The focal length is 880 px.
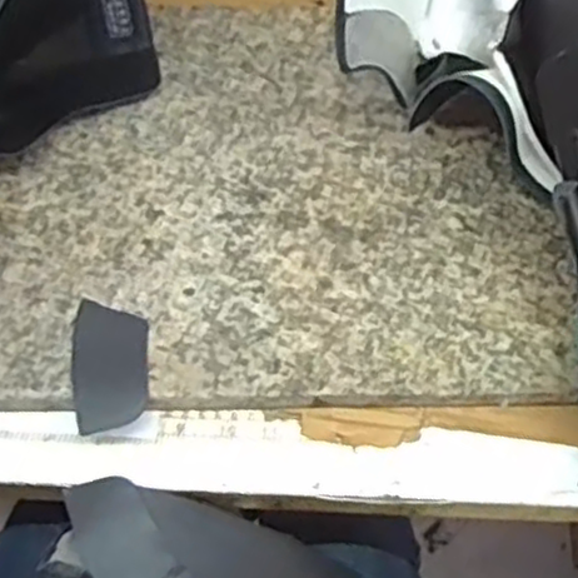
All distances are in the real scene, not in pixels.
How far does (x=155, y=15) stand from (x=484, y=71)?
0.238m

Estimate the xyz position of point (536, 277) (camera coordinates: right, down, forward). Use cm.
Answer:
(15.5, -0.7, 54.9)

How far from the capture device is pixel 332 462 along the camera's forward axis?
1.709ft

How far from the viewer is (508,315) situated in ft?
1.761

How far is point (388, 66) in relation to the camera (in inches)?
21.94

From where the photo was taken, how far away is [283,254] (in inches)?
21.99

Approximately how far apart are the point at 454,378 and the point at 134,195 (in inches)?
9.24

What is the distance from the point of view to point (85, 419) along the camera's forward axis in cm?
51.2

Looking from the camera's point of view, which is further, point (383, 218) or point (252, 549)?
point (383, 218)

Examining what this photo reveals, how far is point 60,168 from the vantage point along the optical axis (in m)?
0.588

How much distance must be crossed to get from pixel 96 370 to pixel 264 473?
0.379 feet

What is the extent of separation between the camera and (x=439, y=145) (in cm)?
59.6

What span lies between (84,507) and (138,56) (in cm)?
30.7

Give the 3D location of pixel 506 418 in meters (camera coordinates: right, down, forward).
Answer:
(0.132, 0.079, 0.528)

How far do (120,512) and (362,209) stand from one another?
24.0 cm

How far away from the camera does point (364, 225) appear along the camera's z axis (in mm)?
568

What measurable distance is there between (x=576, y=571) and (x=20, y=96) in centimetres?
98.5

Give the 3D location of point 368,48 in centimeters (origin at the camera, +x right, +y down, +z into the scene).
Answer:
(4.7, -13.9, 52.6)

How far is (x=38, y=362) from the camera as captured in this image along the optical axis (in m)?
0.525

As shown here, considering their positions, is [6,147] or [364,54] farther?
[6,147]

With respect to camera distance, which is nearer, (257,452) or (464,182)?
(257,452)
